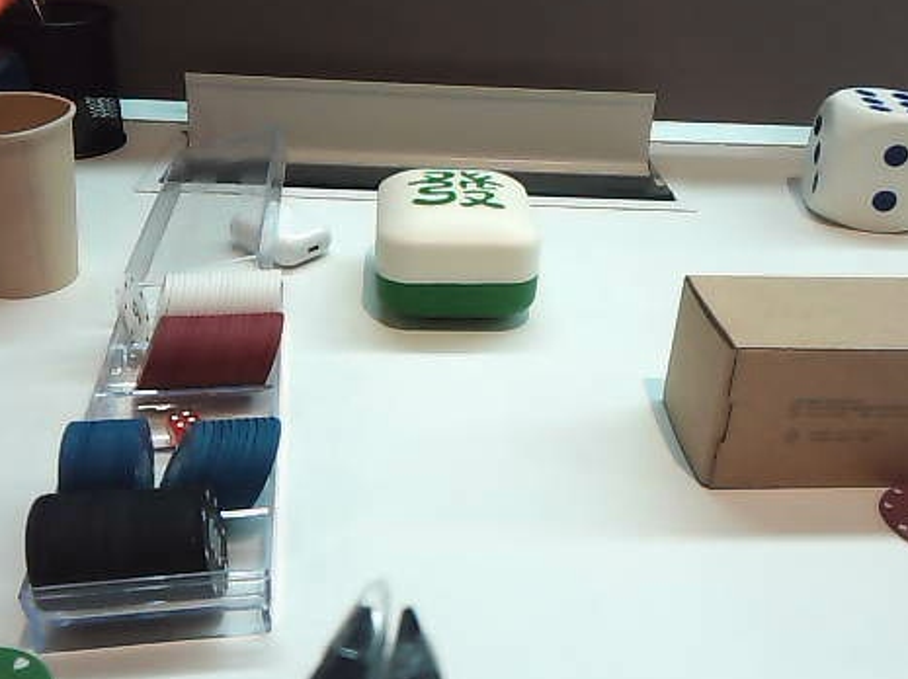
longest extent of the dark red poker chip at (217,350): 5.4 centimeters
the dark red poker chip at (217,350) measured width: 3.1 centimeters
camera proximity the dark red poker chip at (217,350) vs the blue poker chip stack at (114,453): The blue poker chip stack
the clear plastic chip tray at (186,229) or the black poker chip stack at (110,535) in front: The black poker chip stack
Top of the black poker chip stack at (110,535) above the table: 4.2 centimeters
